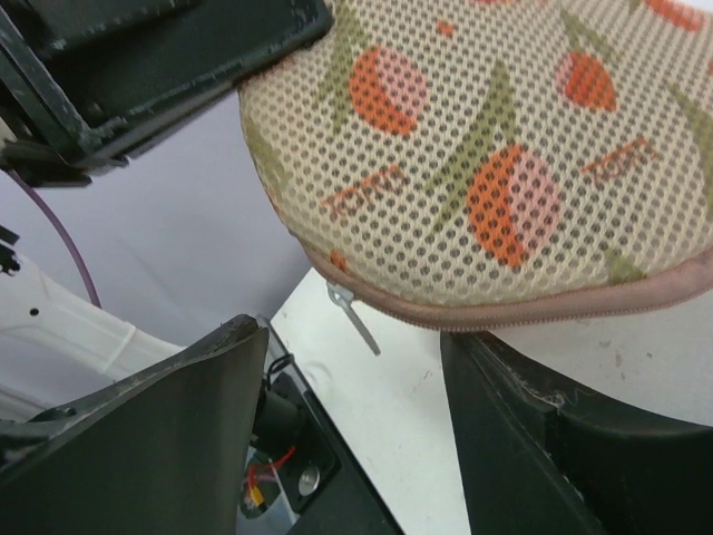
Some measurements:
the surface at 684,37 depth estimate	136 mm.
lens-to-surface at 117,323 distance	437 mm.
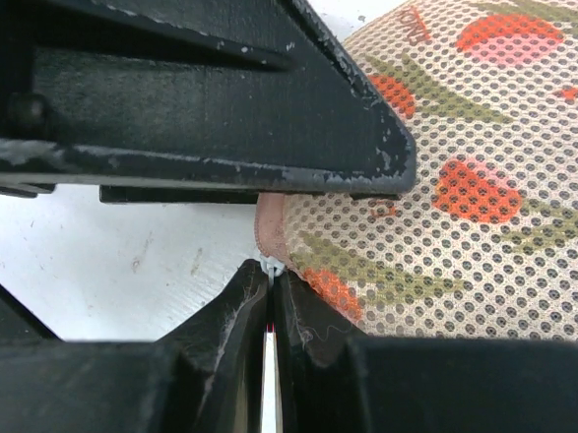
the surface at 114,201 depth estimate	166 mm.
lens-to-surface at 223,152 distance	78 mm.
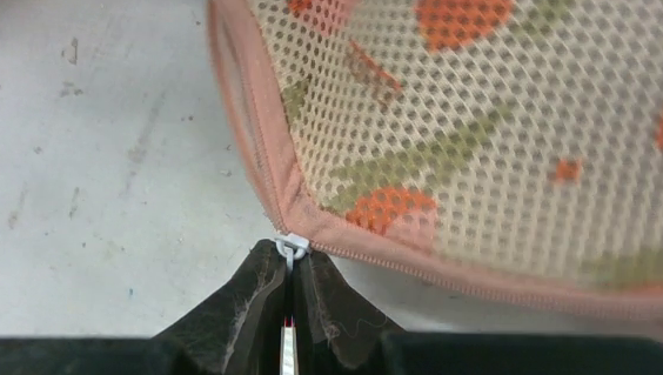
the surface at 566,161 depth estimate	120 mm.
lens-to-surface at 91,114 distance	236 mm.
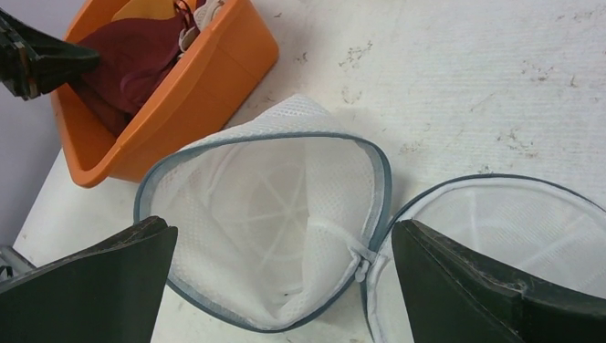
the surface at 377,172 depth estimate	301 mm.
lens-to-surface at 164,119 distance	369 mm.
